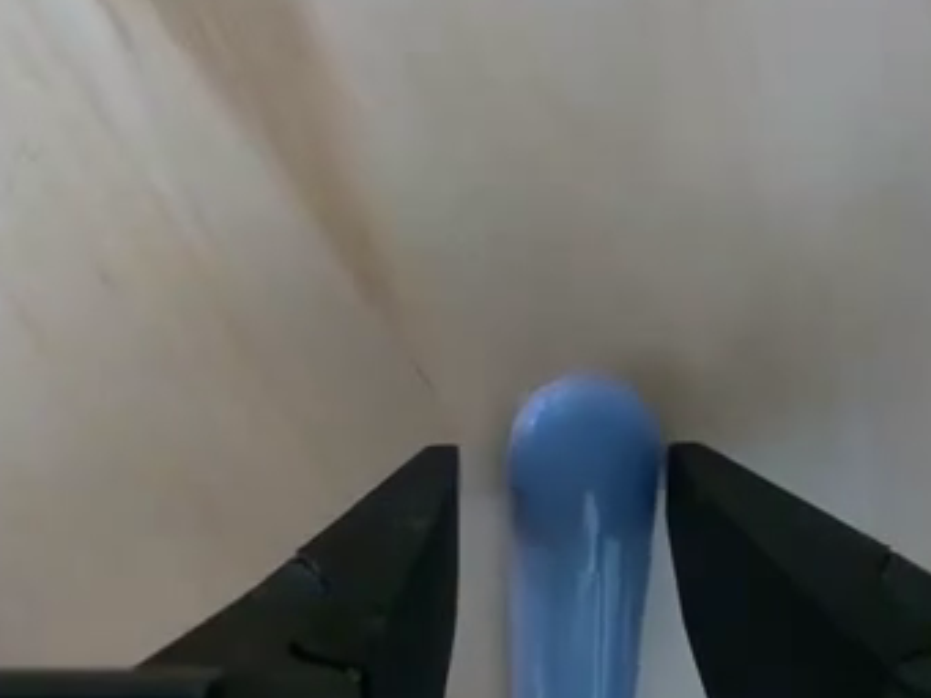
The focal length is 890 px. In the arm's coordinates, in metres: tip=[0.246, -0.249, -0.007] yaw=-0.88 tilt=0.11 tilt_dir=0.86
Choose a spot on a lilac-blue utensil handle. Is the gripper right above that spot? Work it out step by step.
Lilac-blue utensil handle: pixel (584, 551)
Spot straight below the gripper: (571, 484)
Offset right in the picture: about 0.002 m
Offset up in the picture: about -0.009 m
Picture right, in the arm's axes = (cos(yaw), sin(yaw)) = (cos(-0.88), sin(-0.88)) = (0.637, -0.771)
Picture up, in the arm's axes = (-sin(yaw), cos(yaw)) = (0.771, 0.637)
Move = offset right * picture right + offset up * picture up = 0.002 * (0.637, -0.771) + (-0.009) * (0.771, 0.637) = (-0.006, -0.007) m
New position = tip + move = (0.246, -0.249) + (-0.006, -0.007) = (0.240, -0.256) m
Length of the move = sqrt((-0.006)^2 + (-0.007)^2) = 0.009 m
Lined up (within 0.02 m)? 0.009 < 0.02, so yes
